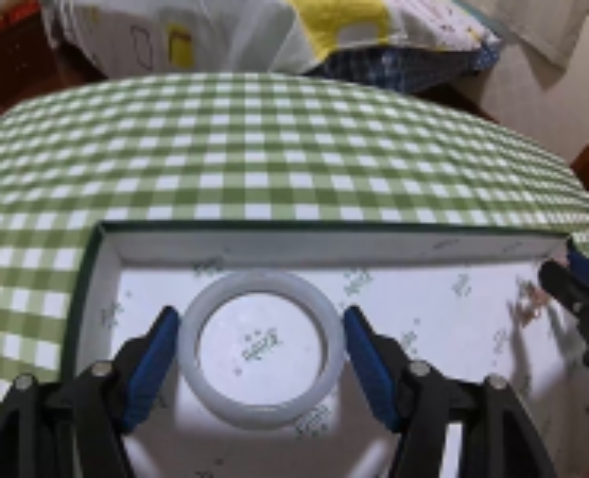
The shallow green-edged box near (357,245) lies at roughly thirteen centimetres from the camera.
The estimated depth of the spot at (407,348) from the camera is thirteen centimetres.
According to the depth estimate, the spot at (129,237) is eleven centimetres from the camera.
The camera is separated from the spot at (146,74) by fifty-three centimetres.
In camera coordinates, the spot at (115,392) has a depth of six centimetres.
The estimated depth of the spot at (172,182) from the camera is seventeen centimetres.
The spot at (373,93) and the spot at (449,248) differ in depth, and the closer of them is the spot at (449,248).
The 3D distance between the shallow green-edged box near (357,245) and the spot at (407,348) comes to six centimetres.
